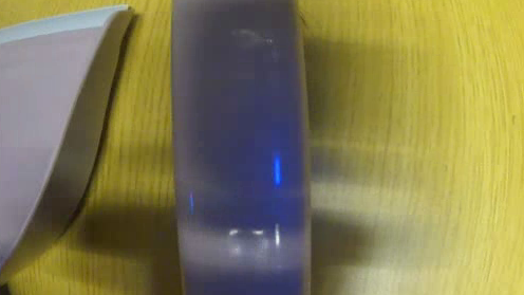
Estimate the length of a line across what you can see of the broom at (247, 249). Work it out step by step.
True size ≈ 3.5 cm
Endpoints: (180, 252), (310, 248)
Size in pixels = √((310 − 180)² + (252 − 248)²) = 130 px
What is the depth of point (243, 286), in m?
0.086
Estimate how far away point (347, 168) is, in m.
0.126
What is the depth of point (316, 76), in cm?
12.1
